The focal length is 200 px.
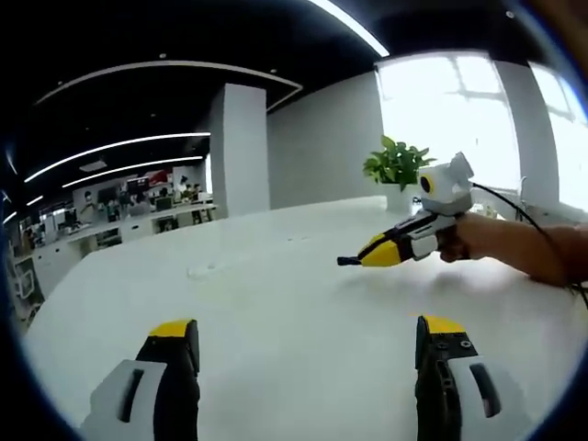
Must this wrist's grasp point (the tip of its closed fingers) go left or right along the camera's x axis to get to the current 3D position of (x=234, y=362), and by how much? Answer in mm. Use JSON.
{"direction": "left", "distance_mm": 54}

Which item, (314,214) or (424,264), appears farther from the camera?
(314,214)

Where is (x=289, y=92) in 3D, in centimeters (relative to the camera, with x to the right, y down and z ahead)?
(-22.6, -237.9, 273.3)

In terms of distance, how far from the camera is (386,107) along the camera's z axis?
203.1cm

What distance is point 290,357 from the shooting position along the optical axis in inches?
5.34

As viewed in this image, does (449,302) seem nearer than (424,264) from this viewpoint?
Yes

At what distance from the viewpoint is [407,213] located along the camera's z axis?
2.477 ft

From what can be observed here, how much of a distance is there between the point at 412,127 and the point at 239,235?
7.908 ft

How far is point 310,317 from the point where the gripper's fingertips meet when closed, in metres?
0.076

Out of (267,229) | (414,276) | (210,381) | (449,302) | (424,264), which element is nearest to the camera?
(210,381)

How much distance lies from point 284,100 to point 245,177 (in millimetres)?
1728

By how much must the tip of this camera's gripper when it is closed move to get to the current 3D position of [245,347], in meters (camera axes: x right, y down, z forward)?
(-0.048, 0.053, 0.021)

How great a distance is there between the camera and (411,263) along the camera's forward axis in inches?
11.45

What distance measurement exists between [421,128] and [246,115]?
2457mm

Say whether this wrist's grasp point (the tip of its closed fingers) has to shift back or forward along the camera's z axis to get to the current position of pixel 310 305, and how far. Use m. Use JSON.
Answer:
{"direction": "forward", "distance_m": 0.086}

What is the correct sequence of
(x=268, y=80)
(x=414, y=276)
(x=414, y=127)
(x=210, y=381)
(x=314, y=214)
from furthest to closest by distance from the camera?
(x=268, y=80), (x=414, y=127), (x=314, y=214), (x=414, y=276), (x=210, y=381)

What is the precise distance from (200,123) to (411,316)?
4.696 meters

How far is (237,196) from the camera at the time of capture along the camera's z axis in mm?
2616

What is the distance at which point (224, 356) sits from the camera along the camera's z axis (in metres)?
0.132

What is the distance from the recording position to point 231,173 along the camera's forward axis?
251.1 cm

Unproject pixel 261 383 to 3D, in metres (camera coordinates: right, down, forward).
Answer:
(-0.030, 0.112, 0.108)

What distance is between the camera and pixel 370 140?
2.229m

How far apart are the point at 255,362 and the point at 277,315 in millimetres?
68

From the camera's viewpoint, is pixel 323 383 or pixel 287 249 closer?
pixel 323 383

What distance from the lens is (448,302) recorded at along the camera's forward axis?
17.2 cm

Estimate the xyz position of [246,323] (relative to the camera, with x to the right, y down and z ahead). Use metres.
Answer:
(-0.058, 0.096, 0.179)

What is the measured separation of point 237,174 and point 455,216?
9.005ft
